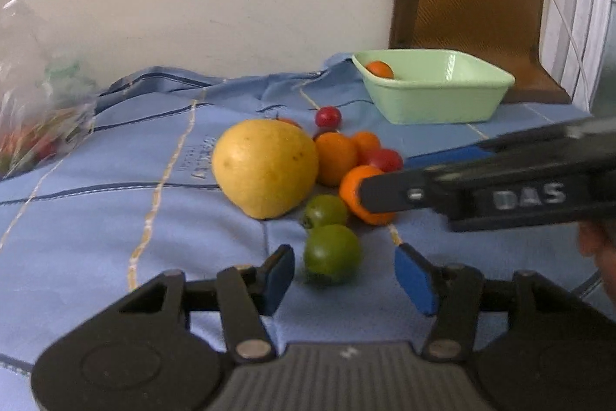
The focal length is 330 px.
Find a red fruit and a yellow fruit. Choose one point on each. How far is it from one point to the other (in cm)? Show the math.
Red fruit: at (385, 159), depth ≈ 22.4 cm
Yellow fruit: at (265, 163), depth ≈ 17.1 cm
Difference across the image ≈ 7.1 cm
Depth difference = 22.4 - 17.1 = 5.3 cm
Total distance = √(difference across the image² + depth difference²) = √(7.1² + 5.3²) = 8.9 cm
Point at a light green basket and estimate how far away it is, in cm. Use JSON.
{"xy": [436, 86], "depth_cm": 30.3}
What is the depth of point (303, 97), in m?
0.415
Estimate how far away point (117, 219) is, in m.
0.183
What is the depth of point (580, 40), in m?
0.531
